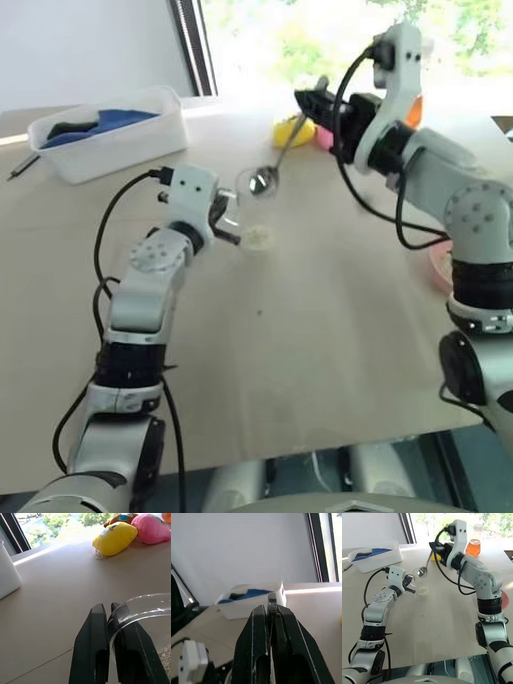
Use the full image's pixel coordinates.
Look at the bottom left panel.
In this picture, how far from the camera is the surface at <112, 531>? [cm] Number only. 32.0
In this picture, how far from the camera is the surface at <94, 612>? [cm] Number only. 7.6
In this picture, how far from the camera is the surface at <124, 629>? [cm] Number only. 6.8
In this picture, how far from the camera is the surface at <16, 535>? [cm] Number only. 70.9
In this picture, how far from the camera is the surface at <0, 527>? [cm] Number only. 66.8
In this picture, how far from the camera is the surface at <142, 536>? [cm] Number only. 32.9
